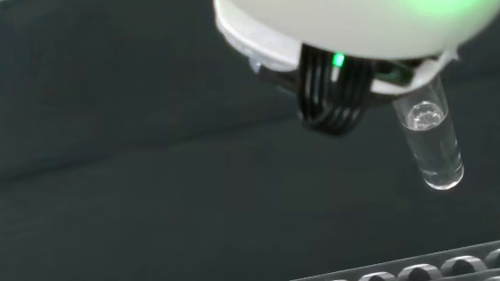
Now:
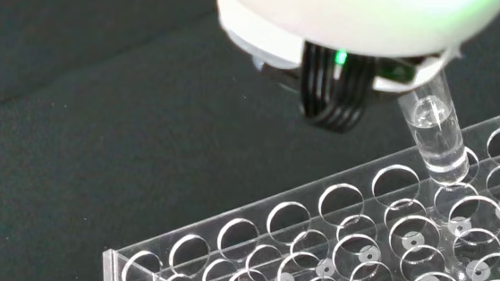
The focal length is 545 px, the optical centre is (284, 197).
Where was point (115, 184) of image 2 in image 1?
[149, 252]
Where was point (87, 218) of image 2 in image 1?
[122, 277]
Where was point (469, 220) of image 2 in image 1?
out of view
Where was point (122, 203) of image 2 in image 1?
[153, 268]
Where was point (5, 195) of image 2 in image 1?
[54, 248]
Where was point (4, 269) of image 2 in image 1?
out of view
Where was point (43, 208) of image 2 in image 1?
[85, 264]
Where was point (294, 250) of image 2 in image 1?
out of view
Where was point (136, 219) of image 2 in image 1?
out of view
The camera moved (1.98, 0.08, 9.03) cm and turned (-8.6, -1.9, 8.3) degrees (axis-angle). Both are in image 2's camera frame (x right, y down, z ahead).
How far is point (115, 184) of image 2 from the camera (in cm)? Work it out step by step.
Match in image 1: (149, 252)
Lens distortion: small
With the camera's turn undone = (149, 252) rotated by (8.6, 1.9, -8.3) degrees = (172, 188)
Parallax in x = 172 − 115 = 57 px
Pixels from centre = 172 − 284 = -112 px
Depth = (focal length × move right − pixels from centre × move ahead) / parallax = (545 × 1.98 − (-112) × 9.03) / 57 = (1079.1 − (-1011.36)) / 57 = 2090.46 / 57 = 36.7 cm
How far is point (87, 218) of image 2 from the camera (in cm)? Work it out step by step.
Match in image 1: (122, 277)
Lens distortion: small
With the camera's turn undone = (122, 277) rotated by (8.6, 1.9, -8.3) degrees = (151, 215)
Parallax in x = 151 − 87 = 64 px
Pixels from centre = 151 − 284 = -133 px
Depth = (focal length × move right − pixels from centre × move ahead) / parallax = (545 × 1.98 − (-133) × 9.03) / 64 = (1079.1 − (-1200.99)) / 64 = 2280.09 / 64 = 35.6 cm
